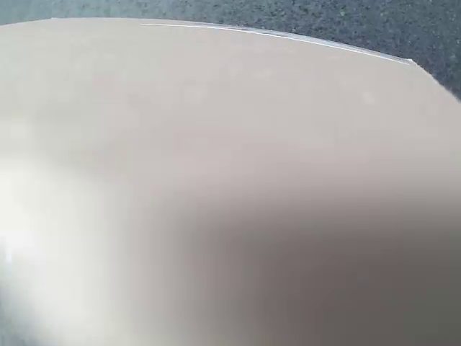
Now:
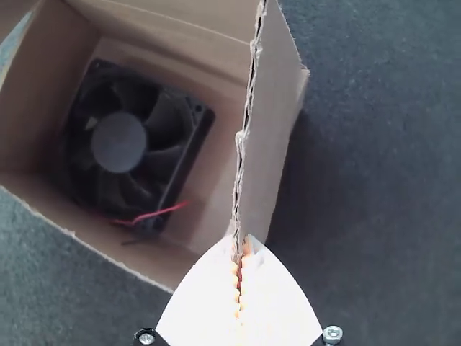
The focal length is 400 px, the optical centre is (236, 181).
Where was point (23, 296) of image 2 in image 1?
out of view
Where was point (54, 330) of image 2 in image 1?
out of view
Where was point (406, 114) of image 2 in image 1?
out of view
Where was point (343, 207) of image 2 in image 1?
out of view
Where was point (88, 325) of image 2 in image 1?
out of view
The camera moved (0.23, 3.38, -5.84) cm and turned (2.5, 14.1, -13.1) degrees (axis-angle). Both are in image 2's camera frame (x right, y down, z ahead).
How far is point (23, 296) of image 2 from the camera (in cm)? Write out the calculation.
Same point in image 1: out of view, so can't triangulate
Depth by eye ≈ 29.3 cm
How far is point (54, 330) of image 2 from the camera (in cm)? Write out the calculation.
Same point in image 1: out of view, so can't triangulate
Depth by eye ≈ 28.9 cm
